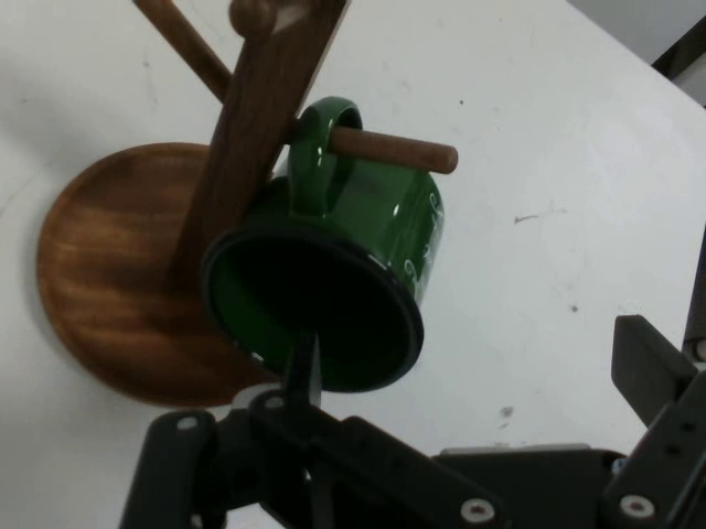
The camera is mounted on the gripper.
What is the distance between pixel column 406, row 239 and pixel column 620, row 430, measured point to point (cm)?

~25.0 cm

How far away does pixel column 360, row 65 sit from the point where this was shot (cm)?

Roughly 47.4 cm.

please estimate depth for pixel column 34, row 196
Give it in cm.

Depth: 33.5 cm.

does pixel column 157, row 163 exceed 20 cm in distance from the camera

yes

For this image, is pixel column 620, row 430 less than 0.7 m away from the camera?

yes

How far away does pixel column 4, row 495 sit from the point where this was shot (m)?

Somewhere near 0.273 m.

